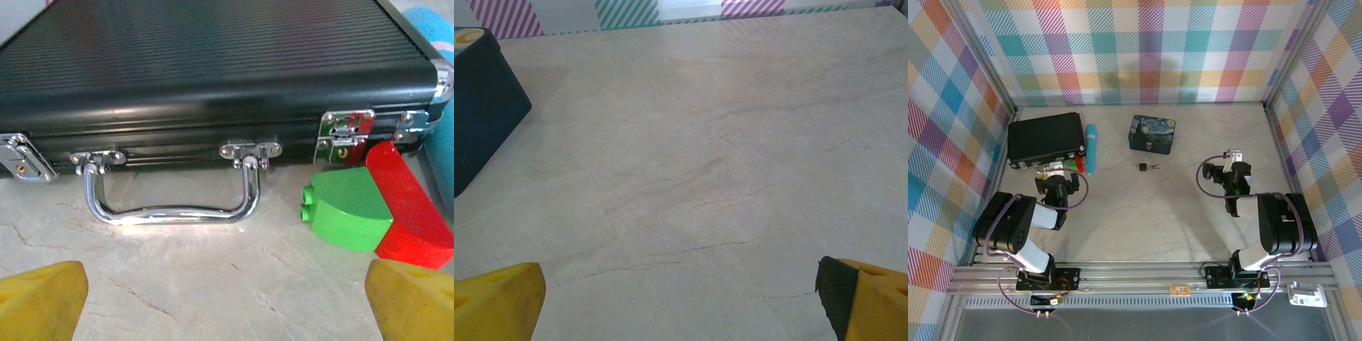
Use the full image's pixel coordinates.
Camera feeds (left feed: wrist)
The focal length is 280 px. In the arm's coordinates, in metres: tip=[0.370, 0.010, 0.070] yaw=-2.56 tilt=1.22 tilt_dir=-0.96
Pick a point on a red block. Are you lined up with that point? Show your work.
Red block: at (410, 214)
Where the gripper would land if it went straight down: (234, 322)
Error right in the image ≈ 0.081 m
Error up in the image ≈ 0.030 m
Image right, in the arm's axes = (cos(yaw), sin(yaw)) = (cos(-2.56), sin(-2.56)) = (-0.836, -0.549)
Image up, in the arm's axes = (-sin(yaw), cos(yaw)) = (0.549, -0.836)
Move = error right × image right + error up × image up = 0.081 × (-0.836, -0.549) + 0.030 × (0.549, -0.836) = (-0.051, -0.070) m
Goal = tip + move = (0.370, 0.010) + (-0.051, -0.070) = (0.319, -0.060) m
Distance to move = √((-0.051)² + (-0.070)²) = 0.087 m
Lined up (within 0.02 m)? 0.087 ≥ 0.02, so no
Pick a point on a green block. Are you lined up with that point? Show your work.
Green block: at (348, 209)
Where the gripper would land if it went straight down: (234, 322)
Error right in the image ≈ 0.056 m
Error up in the image ≈ 0.036 m
Image right, in the arm's axes = (cos(yaw), sin(yaw)) = (cos(-2.56), sin(-2.56)) = (-0.836, -0.549)
Image up, in the arm's axes = (-sin(yaw), cos(yaw)) = (0.549, -0.836)
Move = error right × image right + error up × image up = 0.056 × (-0.836, -0.549) + 0.036 × (0.549, -0.836) = (-0.027, -0.061) m
Goal = tip + move = (0.370, 0.010) + (-0.027, -0.061) = (0.343, -0.051) m
Distance to move = √((-0.027)² + (-0.061)²) = 0.067 m
Lined up (within 0.02 m)? 0.067 ≥ 0.02, so no
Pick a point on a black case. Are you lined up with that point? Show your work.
Black case: at (213, 71)
Where the gripper would land if it went straight down: (234, 322)
Error right in the image ≈ -0.003 m
Error up in the image ≈ 0.108 m
Image right, in the arm's axes = (cos(yaw), sin(yaw)) = (cos(-2.56), sin(-2.56)) = (-0.836, -0.549)
Image up, in the arm's axes = (-sin(yaw), cos(yaw)) = (0.549, -0.836)
Move = error right × image right + error up × image up = -0.003 × (-0.836, -0.549) + 0.108 × (0.549, -0.836) = (0.062, -0.089) m
Goal = tip + move = (0.370, 0.010) + (0.062, -0.089) = (0.432, -0.079) m
Distance to move = √(0.062² + (-0.089)²) = 0.108 m
Lined up (within 0.02 m)? 0.108 ≥ 0.02, so no
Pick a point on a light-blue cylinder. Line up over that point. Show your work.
Light-blue cylinder: at (436, 24)
Where the gripper would land if it went straight down: (234, 322)
Error right in the image ≈ 0.161 m
Error up in the image ≈ 0.180 m
Image right, in the arm's axes = (cos(yaw), sin(yaw)) = (cos(-2.56), sin(-2.56)) = (-0.836, -0.549)
Image up, in the arm's axes = (-sin(yaw), cos(yaw)) = (0.549, -0.836)
Move = error right × image right + error up × image up = 0.161 × (-0.836, -0.549) + 0.180 × (0.549, -0.836) = (-0.036, -0.239) m
Goal = tip + move = (0.370, 0.010) + (-0.036, -0.239) = (0.334, -0.229) m
Distance to move = √((-0.036)² + (-0.239)²) = 0.242 m
Lined up before the move (within 0.02 m)? 0.242 ≥ 0.02, so no
